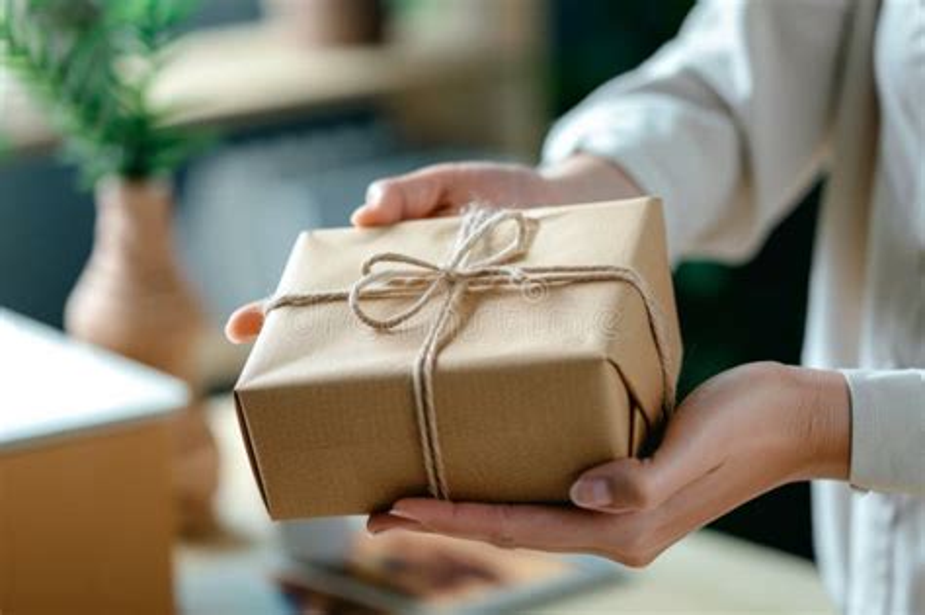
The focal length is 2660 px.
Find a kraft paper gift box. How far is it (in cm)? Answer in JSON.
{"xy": [482, 375], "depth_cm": 98.8}
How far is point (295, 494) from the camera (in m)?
1.034
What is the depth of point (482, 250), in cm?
107.1
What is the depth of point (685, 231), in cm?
136.0
